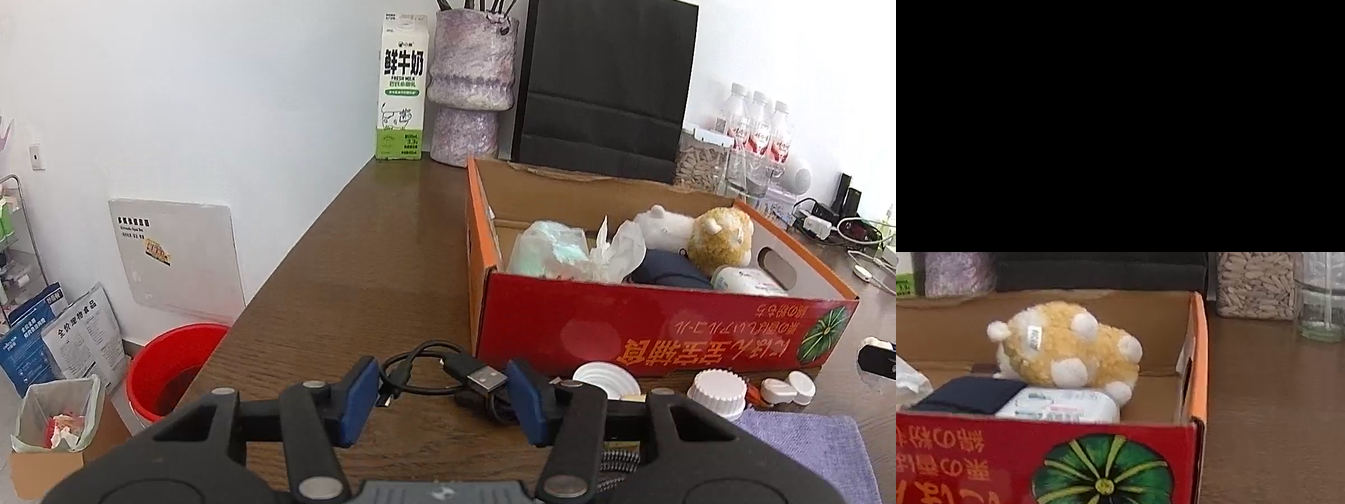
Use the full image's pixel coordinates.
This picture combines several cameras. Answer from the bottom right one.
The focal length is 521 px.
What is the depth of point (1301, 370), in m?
0.443
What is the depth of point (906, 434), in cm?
21.6
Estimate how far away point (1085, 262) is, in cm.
60.1
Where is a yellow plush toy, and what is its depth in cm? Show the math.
Position in the image: (1066, 341)
Edges: (1053, 386), (1076, 302)
Apparent size = √((1076 - 1053)² + (386 - 302)²) = 87 px
Actual size ≈ 5.3 cm
Distance = focal length · actual size / apparent size = 521 · 5.3 / 87 = 31.7 cm
